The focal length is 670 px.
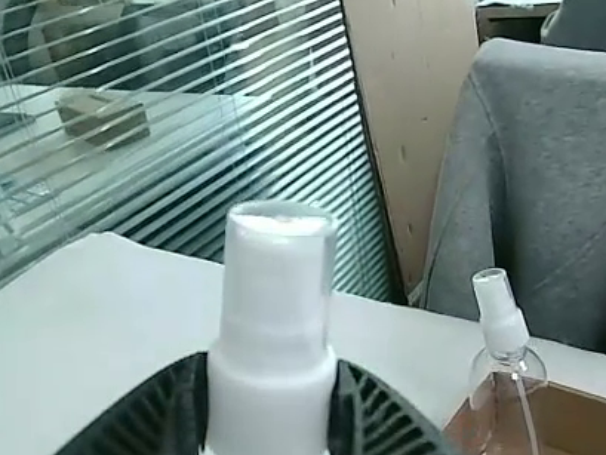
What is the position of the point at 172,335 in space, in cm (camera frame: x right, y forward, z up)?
(-12.1, 61.1, -10.0)

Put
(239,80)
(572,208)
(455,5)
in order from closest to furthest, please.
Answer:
(572,208), (239,80), (455,5)

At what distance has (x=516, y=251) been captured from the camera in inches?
23.32

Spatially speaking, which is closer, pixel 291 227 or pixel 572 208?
pixel 291 227

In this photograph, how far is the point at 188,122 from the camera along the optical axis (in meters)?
1.030

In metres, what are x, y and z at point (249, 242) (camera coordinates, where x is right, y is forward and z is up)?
(-0.009, 0.117, -0.003)

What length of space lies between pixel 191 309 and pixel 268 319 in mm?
540

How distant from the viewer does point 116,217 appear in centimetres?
94.3

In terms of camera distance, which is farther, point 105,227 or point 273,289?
point 105,227

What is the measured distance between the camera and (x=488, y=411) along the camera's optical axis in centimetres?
41.2

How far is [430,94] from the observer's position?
58.92 inches

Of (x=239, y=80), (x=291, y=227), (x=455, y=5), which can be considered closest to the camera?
(x=291, y=227)

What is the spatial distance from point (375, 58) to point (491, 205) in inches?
30.56

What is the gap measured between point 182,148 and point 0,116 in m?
0.294

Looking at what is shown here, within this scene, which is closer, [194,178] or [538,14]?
[194,178]

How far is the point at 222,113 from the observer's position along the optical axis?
1.085 metres

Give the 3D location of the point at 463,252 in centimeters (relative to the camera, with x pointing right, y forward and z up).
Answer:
(14.6, 61.3, -2.3)

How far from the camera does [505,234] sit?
1.961ft

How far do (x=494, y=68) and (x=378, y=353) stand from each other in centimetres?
24.4

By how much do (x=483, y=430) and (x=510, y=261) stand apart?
0.697ft

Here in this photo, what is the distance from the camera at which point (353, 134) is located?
140.1 cm

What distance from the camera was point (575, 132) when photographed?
512 mm

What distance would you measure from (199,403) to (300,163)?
45.60 inches
